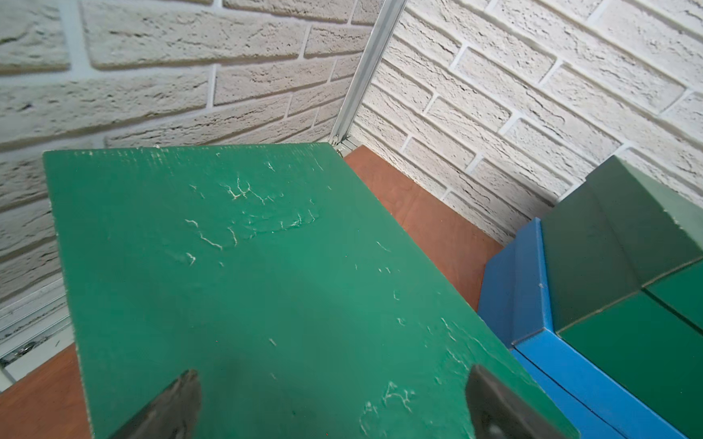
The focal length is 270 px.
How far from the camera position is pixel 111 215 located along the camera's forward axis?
156mm

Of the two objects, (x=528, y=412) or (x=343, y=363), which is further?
(x=343, y=363)

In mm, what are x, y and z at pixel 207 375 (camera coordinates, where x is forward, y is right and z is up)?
(132, -73, -74)

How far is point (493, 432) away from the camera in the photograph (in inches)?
3.25

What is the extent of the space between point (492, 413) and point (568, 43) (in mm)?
596

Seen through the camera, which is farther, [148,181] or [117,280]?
[148,181]

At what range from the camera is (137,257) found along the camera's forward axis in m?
0.15

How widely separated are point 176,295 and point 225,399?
0.06 m

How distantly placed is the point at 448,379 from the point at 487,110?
1.715ft

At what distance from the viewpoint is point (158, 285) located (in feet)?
0.47

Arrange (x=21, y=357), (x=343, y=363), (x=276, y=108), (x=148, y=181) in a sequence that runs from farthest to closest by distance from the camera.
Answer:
(x=276, y=108), (x=21, y=357), (x=148, y=181), (x=343, y=363)

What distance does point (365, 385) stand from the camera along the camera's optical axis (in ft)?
0.54

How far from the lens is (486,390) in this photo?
0.279ft

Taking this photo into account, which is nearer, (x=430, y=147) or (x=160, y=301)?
(x=160, y=301)

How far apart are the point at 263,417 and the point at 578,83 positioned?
640 millimetres

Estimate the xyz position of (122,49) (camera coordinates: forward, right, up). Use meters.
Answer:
(0.195, -0.173, 0.120)

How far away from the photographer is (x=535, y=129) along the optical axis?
54.1 cm

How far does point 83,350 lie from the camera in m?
0.11

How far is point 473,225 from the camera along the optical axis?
1.981 feet

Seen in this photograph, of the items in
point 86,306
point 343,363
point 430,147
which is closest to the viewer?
point 86,306

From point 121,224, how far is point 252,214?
0.08m

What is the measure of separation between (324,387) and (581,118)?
0.61m

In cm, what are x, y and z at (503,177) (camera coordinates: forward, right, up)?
(60.0, 32.4, 8.5)
